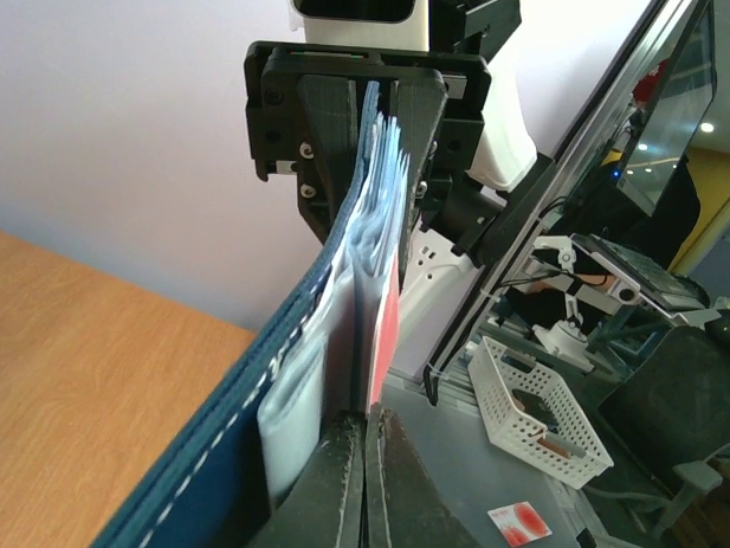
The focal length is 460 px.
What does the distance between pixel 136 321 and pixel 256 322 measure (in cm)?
20.8

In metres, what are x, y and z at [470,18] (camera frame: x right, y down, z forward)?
(0.058, -0.140, 0.251)

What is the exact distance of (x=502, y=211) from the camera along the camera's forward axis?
46.3 centimetres

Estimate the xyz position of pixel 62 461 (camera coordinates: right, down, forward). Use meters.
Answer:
(-0.292, 0.180, 0.441)

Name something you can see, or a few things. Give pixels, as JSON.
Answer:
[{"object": "white mesh basket", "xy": [543, 403]}]

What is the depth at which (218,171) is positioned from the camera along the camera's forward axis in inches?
27.98

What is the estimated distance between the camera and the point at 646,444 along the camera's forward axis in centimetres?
184.6

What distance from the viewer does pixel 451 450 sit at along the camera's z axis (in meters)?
0.748

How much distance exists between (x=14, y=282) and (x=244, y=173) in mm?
345

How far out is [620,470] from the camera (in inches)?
68.64

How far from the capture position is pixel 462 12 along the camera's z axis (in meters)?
0.249

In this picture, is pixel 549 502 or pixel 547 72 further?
pixel 549 502

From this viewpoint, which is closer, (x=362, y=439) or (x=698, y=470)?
(x=362, y=439)

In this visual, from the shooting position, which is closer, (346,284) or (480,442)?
(346,284)

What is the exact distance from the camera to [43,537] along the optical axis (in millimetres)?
380

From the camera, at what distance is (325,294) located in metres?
0.082

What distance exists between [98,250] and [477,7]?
27.56 inches

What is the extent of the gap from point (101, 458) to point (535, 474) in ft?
2.206
